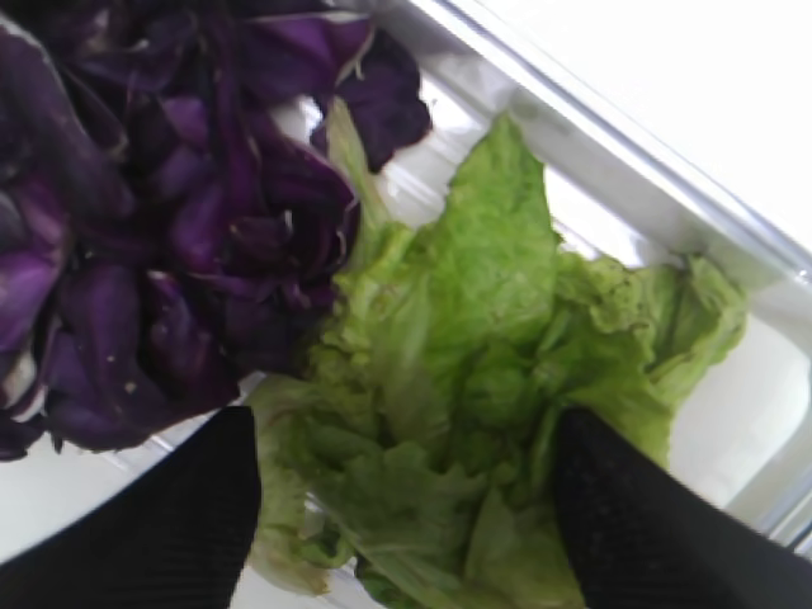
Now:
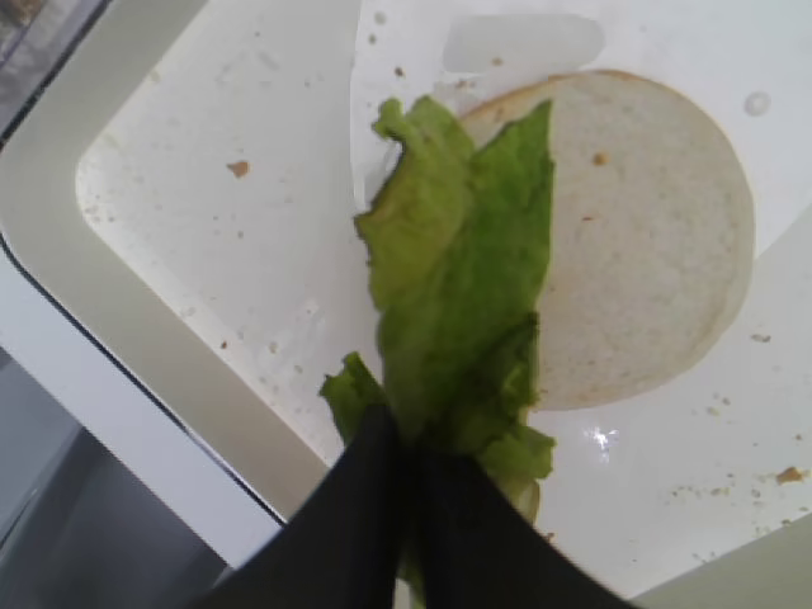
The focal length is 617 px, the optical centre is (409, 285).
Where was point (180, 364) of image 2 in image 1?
out of view
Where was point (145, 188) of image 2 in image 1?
out of view
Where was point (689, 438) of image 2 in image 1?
out of view
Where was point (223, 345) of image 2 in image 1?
out of view
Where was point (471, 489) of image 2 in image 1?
on the gripper
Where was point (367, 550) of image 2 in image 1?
on the gripper
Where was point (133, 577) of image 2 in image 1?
out of view
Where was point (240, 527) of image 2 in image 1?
out of view
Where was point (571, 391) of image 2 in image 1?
out of view
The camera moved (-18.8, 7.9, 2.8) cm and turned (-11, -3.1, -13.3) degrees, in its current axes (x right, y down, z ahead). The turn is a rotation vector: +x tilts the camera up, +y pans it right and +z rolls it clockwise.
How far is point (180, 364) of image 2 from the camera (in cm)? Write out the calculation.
Same point in image 1: out of view, so can't triangulate
Depth by eye: about 20.2 cm
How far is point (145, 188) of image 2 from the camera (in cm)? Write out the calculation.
Same point in image 1: out of view, so can't triangulate
Depth by eye: about 19.6 cm
